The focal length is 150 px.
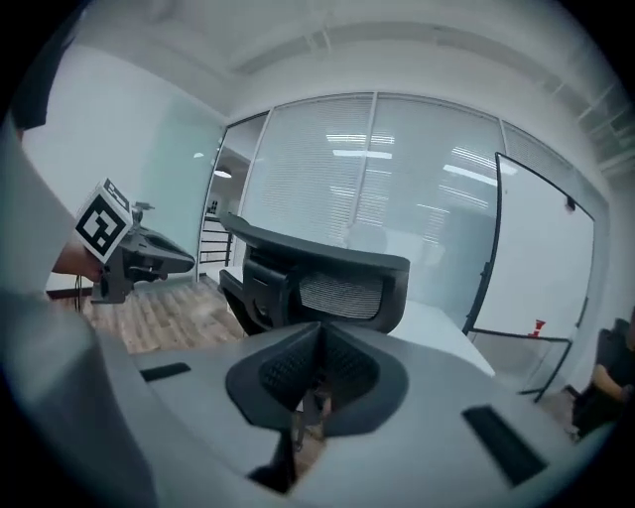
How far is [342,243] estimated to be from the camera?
1027 millimetres

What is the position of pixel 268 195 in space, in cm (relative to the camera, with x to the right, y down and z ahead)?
(-44.9, -50.3, 126.4)

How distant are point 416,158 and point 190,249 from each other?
268.6 centimetres

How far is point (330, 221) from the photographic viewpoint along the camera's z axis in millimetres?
1055

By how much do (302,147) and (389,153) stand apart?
0.716 metres

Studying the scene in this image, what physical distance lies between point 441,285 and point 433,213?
46.0 cm

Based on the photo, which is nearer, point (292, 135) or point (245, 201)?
point (292, 135)

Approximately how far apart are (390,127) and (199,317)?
7.795 ft

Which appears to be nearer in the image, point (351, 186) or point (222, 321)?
point (351, 186)

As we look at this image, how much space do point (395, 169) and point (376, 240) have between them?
0.514m

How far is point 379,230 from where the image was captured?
0.936 metres

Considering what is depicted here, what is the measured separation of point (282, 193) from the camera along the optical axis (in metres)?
1.207

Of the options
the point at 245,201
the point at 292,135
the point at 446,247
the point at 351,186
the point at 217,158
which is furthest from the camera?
the point at 217,158

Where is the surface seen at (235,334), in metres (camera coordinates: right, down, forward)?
(-0.760, 0.765, 1.171)

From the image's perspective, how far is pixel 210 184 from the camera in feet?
5.688

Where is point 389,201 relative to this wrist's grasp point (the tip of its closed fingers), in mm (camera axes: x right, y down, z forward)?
(475, -382, 799)

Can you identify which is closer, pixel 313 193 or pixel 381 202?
pixel 381 202

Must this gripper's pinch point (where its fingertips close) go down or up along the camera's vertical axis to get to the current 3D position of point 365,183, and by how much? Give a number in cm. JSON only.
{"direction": "up", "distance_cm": 52.9}

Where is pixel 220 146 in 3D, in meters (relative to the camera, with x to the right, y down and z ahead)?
(-1.412, -1.529, 1.673)

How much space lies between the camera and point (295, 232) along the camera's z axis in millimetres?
1164

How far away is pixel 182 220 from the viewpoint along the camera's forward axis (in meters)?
1.535

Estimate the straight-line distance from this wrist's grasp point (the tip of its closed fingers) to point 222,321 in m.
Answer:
1.637

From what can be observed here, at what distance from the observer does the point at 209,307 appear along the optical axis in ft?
4.650

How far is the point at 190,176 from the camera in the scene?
4.845 feet

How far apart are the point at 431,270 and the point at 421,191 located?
510 millimetres

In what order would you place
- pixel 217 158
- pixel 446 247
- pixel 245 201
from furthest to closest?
1. pixel 217 158
2. pixel 245 201
3. pixel 446 247

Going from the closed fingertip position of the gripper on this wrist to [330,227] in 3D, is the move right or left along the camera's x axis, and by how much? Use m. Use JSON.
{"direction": "right", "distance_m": 0.097}
